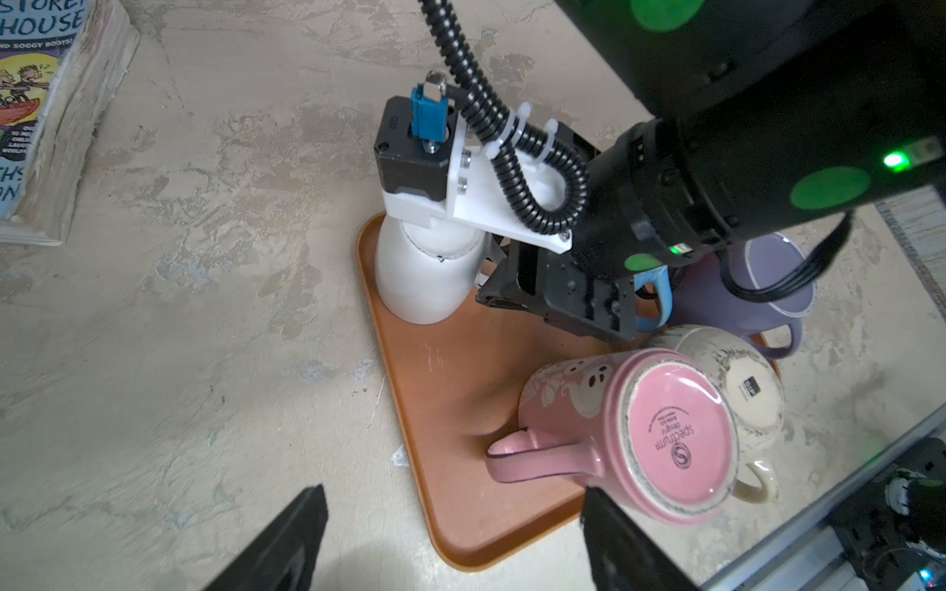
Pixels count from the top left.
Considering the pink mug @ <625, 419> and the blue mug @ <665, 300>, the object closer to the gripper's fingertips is the pink mug.
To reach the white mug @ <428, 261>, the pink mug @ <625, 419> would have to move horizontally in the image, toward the left.
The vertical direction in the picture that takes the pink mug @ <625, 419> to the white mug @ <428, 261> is up.
